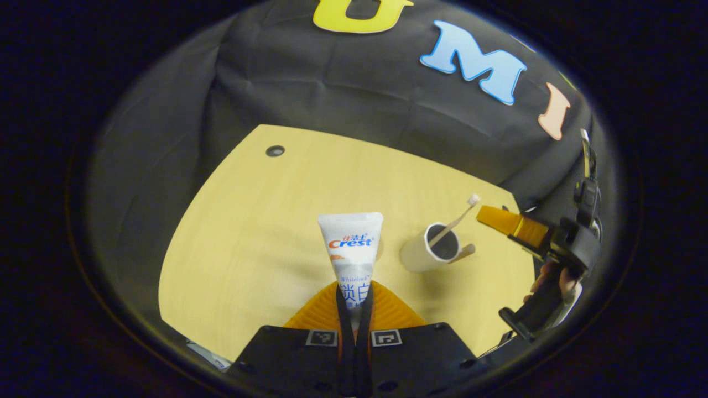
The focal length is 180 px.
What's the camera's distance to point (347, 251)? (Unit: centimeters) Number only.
9.5

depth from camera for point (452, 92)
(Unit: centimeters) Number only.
40.6

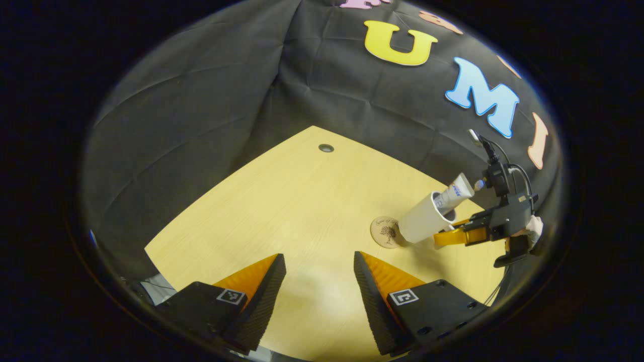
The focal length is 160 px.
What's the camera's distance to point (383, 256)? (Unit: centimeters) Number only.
32.3

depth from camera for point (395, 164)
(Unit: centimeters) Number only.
61.8

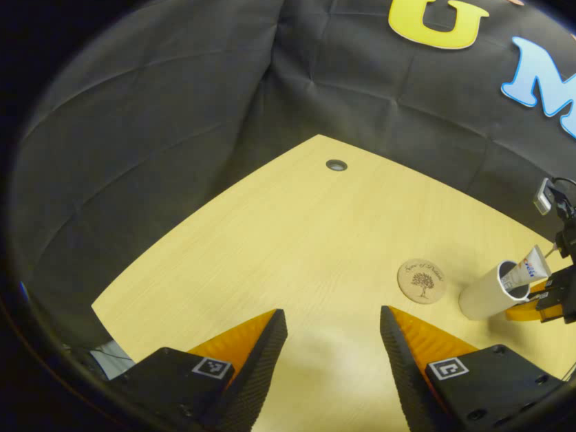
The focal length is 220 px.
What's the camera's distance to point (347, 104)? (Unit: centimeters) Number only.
62.7

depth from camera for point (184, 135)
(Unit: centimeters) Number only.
65.7

